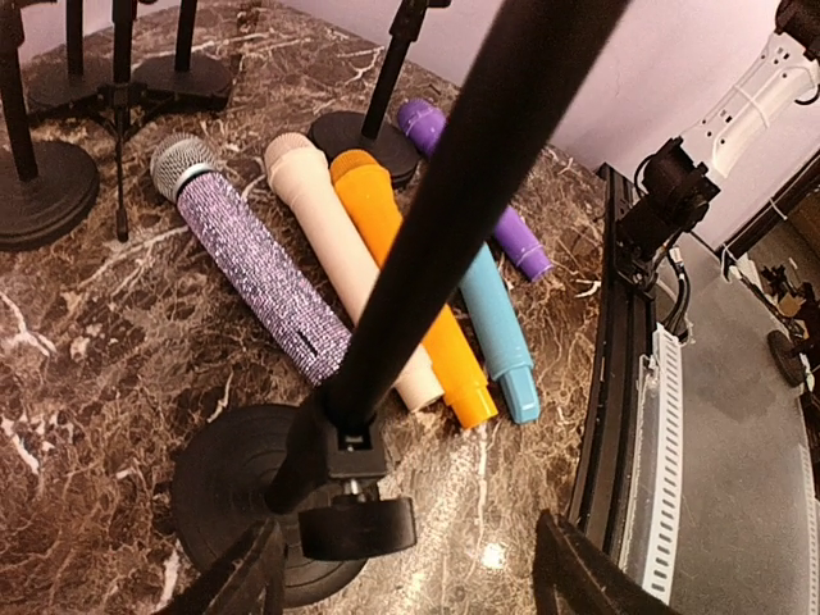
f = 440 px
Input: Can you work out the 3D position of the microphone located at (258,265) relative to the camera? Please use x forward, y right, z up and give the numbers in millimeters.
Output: 252, -84, 26
